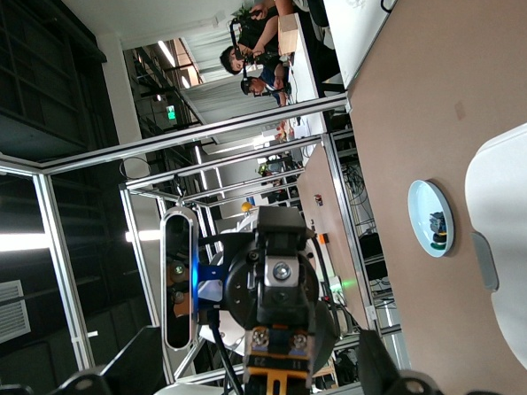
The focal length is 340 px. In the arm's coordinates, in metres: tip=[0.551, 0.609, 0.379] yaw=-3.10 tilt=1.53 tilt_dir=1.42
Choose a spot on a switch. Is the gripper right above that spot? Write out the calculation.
Switch: pixel (276, 384)
Where the gripper would land: right of the image
Gap right in the image ~ 0.052 m, after correcting for the viewing angle (in raw pixels, the point is left of the landing spot)
Gap up in the image ~ -0.074 m
Image right, in the arm's axes = (cos(yaw), sin(yaw)) = (cos(-3.10), sin(-3.10)) = (-0.999, -0.042)
Image up, in the arm's axes = (-sin(yaw), cos(yaw)) = (0.042, -0.999)
Move = gap right * image right + gap up * image up = 0.052 * (-0.999, -0.042) + (-0.074) * (0.042, -0.999) = (-0.055, 0.072) m
Goal = tip + move = (0.551, 0.609) + (-0.055, 0.072) = (0.496, 0.681) m
Distance to move = sqrt((-0.055)**2 + 0.072**2) = 0.091 m
Lined up (within 0.02 m)? 0.091 >= 0.02, so no
